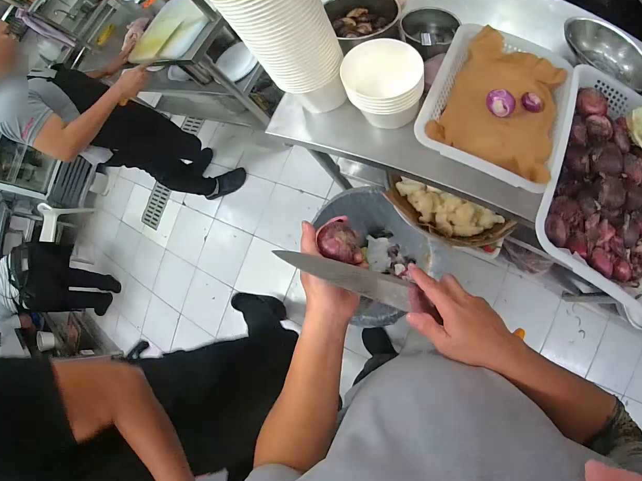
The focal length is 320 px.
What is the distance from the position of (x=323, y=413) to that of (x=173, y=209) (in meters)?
1.963

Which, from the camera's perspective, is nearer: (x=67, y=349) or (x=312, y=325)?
(x=312, y=325)

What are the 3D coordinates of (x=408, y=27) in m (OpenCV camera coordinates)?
(0.176, -0.460, 0.555)

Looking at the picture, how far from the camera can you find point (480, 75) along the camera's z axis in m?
0.521

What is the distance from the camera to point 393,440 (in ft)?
0.837

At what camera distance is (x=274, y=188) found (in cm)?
172.4

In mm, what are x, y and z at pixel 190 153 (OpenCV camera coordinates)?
(-786, -536, 1765)

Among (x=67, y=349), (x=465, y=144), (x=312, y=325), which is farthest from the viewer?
(x=67, y=349)

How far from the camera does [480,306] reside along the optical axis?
359mm

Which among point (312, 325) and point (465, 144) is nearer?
point (312, 325)

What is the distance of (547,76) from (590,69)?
100mm

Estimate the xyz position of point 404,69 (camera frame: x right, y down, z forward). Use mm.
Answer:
(140, -303, 490)

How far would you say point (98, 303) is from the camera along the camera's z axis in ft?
7.070

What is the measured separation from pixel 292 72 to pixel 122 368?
556 millimetres

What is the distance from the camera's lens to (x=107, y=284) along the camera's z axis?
215.2cm

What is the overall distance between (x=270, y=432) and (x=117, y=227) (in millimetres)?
2448

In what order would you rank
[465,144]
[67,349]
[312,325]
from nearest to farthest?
[312,325] < [465,144] < [67,349]

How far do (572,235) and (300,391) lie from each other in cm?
47.9

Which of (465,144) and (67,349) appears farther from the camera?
(67,349)

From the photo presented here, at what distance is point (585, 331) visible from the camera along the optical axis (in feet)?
3.725

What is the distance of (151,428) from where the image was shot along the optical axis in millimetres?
357

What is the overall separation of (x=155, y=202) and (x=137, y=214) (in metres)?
0.188

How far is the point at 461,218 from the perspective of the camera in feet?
2.453
